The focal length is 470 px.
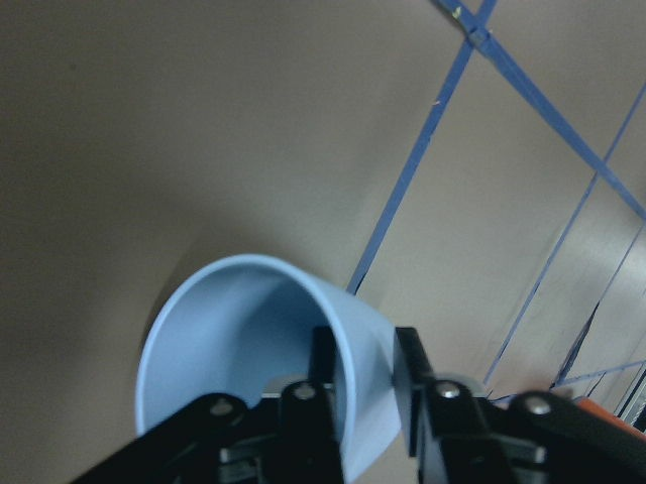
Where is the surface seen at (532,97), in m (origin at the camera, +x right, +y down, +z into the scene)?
(0.119, -0.084, 0.278)

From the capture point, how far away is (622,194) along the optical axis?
46.3 cm

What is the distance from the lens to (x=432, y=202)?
258mm

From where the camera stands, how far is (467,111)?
244mm

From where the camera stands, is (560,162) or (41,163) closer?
(41,163)

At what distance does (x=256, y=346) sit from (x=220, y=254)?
5.5 centimetres

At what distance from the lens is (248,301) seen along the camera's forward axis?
198 millimetres

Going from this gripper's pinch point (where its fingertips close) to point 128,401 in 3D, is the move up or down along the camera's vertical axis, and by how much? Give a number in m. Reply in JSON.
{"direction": "down", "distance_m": 0.024}

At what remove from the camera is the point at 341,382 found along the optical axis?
15.2 cm

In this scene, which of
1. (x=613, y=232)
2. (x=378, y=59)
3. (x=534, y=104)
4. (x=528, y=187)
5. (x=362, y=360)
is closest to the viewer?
(x=362, y=360)

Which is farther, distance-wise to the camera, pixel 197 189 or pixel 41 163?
pixel 197 189

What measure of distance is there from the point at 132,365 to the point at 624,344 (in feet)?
2.90

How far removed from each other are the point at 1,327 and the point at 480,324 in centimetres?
32.1

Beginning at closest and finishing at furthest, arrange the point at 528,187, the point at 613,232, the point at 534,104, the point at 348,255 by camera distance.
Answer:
the point at 348,255 → the point at 534,104 → the point at 528,187 → the point at 613,232

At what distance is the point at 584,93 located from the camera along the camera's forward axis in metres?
0.32

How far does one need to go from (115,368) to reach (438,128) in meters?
0.18

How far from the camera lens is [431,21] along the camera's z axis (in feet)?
0.66

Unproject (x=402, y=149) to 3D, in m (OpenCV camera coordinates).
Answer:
(0.033, -0.043, 0.223)

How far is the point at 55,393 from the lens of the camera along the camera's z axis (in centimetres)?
16.2

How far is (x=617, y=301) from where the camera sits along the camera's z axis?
0.65 metres

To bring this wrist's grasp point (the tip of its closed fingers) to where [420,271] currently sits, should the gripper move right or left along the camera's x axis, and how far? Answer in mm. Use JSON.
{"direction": "right", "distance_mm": 42}

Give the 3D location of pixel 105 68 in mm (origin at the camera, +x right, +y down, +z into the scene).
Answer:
(-62, -47, 129)

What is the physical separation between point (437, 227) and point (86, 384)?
0.627 ft

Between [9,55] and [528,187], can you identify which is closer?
[9,55]

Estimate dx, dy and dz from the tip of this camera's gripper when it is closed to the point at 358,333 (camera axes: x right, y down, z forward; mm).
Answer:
(-2, -7, 2)

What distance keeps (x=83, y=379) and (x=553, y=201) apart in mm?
334

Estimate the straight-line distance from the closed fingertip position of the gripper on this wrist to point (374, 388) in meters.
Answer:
0.01
